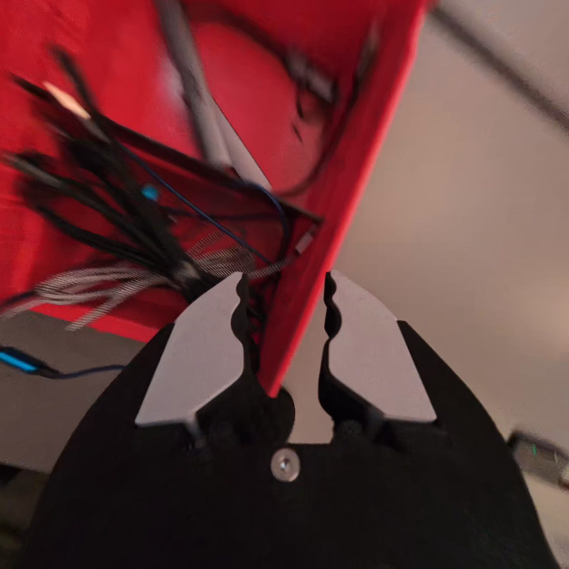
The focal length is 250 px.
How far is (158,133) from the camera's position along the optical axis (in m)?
0.228

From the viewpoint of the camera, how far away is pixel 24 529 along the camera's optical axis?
0.290m

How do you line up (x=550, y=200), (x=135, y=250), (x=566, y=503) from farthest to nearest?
1. (x=566, y=503)
2. (x=550, y=200)
3. (x=135, y=250)

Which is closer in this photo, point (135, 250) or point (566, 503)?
point (135, 250)

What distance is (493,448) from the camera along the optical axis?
0.178ft

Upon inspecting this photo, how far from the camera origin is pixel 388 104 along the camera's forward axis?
0.153 metres

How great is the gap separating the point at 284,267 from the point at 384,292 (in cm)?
13.2

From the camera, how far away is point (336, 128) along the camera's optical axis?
0.229 m

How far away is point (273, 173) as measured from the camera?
247mm

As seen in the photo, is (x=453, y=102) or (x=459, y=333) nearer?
(x=453, y=102)

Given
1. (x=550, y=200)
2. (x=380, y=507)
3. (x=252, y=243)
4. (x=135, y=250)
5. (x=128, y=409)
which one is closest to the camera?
(x=380, y=507)

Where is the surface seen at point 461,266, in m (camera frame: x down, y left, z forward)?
(-0.021, -0.215, 0.302)

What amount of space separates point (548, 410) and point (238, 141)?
1.861 ft

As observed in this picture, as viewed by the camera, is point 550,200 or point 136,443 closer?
point 136,443

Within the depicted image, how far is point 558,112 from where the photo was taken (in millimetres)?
279

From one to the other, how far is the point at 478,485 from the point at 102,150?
22.1 cm

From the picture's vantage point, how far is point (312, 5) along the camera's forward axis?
0.185m

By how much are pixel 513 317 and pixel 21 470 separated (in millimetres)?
663

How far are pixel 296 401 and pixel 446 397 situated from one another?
26.6 centimetres

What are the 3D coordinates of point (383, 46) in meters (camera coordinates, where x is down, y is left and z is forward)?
(-0.165, -0.069, 0.177)

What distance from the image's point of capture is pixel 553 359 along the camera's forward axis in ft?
1.153

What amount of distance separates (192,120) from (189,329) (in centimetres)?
21.1

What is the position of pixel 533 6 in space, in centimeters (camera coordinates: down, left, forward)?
(-27.7, -24.8, 25.2)
